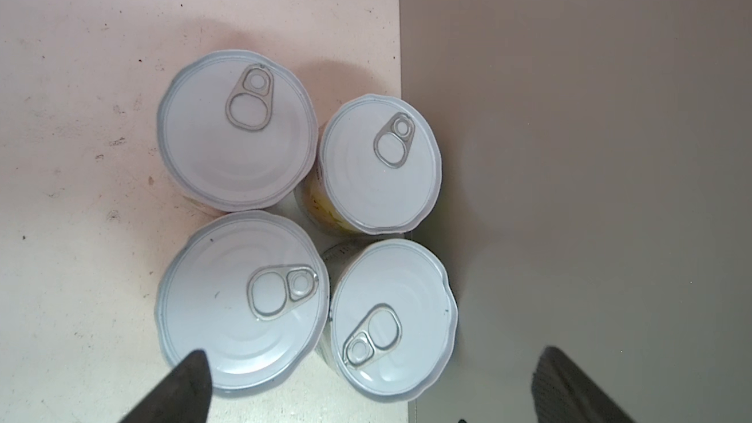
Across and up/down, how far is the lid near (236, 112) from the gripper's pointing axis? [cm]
Move the gripper 6.3 cm to the left and 2.1 cm up.
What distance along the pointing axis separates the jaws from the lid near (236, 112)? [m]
Something like 0.116 m.
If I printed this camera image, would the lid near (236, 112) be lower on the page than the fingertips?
No.
